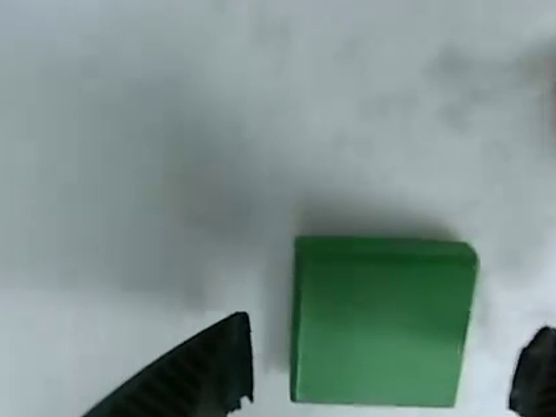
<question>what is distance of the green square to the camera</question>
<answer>4.6in</answer>
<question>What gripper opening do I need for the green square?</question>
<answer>1.4in</answer>
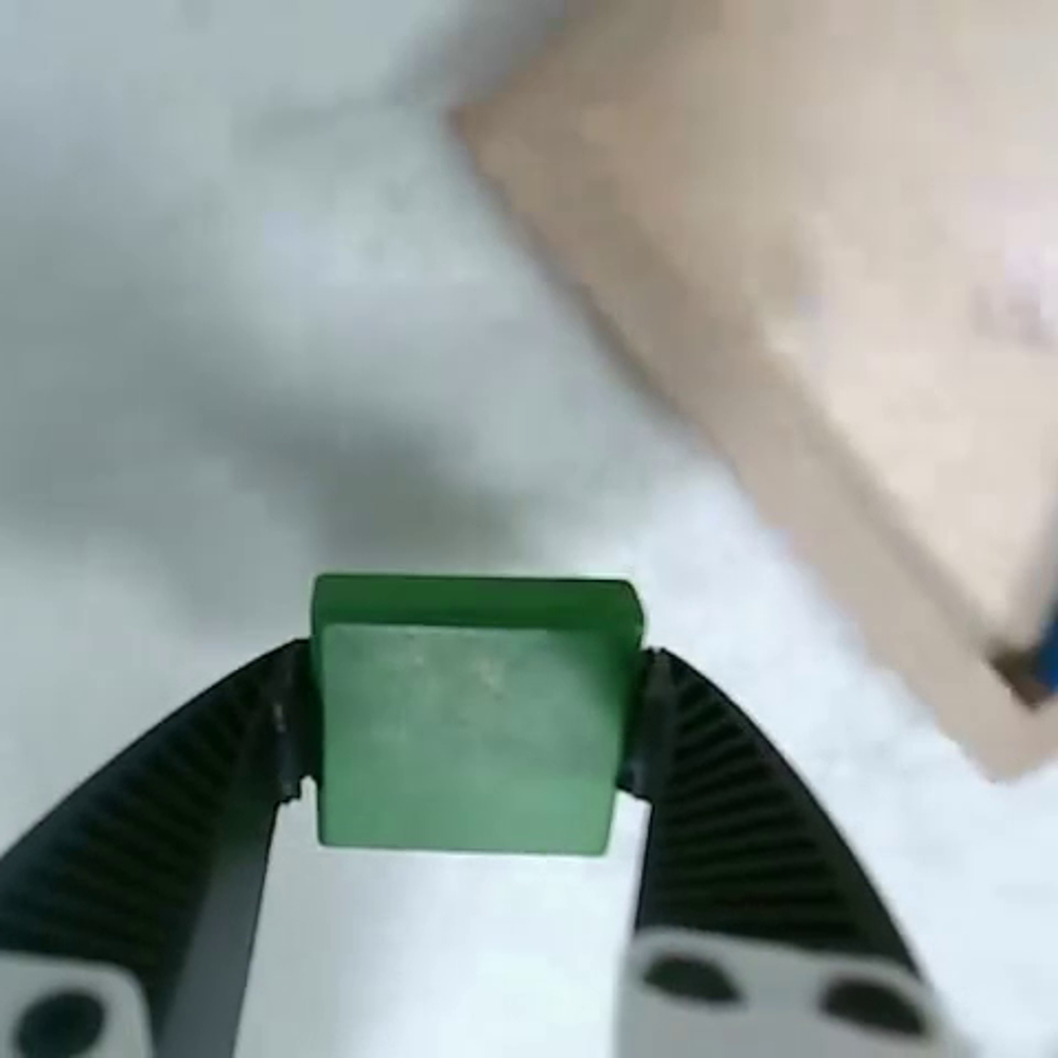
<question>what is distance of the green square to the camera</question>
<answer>4.6in</answer>
